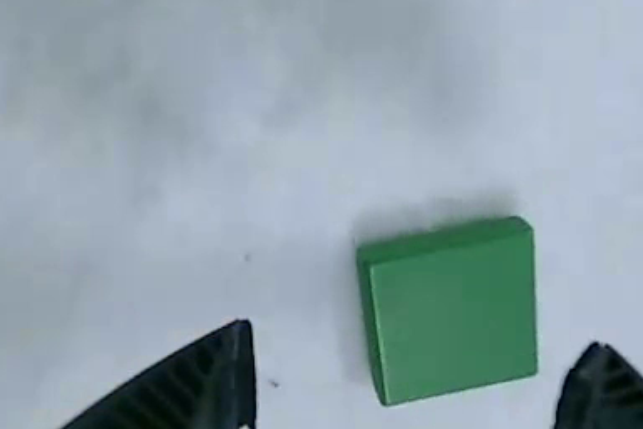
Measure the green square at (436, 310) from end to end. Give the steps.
Physical span ≈ 4.0 cm
Edges: (364, 326), (535, 290)
Span in the image = sqrt((535 - 364)^2 + (326 - 290)^2) = 175 px
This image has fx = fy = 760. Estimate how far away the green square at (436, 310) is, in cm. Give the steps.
Distance = focal length * physical span / span in the image = 760 * 4.0 / 175 = 17.4 cm
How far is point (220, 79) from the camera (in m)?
0.15
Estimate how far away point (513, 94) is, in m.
0.16
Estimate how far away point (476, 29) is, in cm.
15.5
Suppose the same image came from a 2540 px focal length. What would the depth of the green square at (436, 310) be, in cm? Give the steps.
Distance = focal length * physical span / span in the image = 2540 * 4.0 / 175 = 58.1 cm
